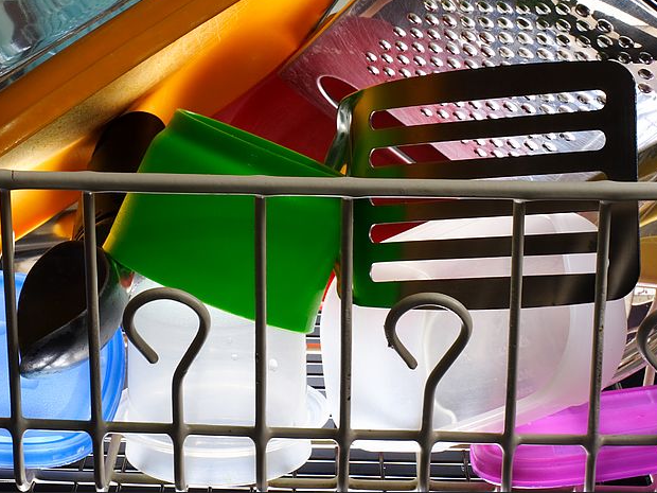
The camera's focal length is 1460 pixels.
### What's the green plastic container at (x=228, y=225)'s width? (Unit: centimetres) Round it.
7 cm.

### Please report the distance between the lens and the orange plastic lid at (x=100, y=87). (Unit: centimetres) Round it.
45 cm.

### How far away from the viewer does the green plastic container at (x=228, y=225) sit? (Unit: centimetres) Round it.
44 cm.

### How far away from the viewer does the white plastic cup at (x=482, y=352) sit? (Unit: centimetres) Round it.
46 cm.

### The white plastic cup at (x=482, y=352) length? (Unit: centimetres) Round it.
10 cm.

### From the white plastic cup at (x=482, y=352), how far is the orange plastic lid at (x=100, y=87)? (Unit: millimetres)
145 mm.

